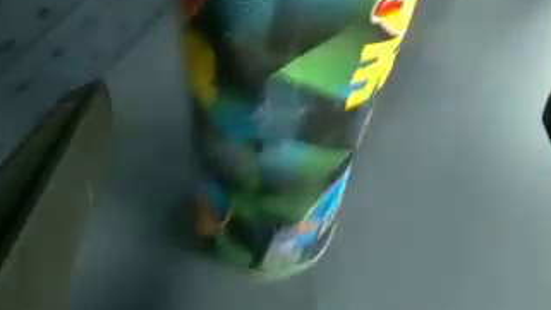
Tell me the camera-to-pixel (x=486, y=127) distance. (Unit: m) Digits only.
0.313
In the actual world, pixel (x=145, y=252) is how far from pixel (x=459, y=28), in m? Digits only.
0.241
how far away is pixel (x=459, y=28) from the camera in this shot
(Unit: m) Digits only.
0.361
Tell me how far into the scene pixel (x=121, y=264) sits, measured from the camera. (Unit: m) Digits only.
0.260
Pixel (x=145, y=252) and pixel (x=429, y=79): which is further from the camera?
pixel (x=429, y=79)
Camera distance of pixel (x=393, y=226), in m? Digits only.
0.275
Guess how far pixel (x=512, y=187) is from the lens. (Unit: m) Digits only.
0.290
